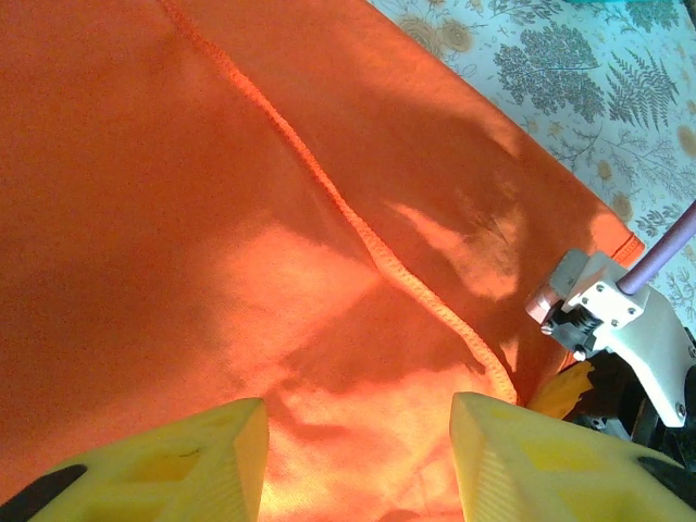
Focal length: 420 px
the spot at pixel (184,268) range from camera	7 inches
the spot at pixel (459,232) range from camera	11 inches
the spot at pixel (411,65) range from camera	12 inches
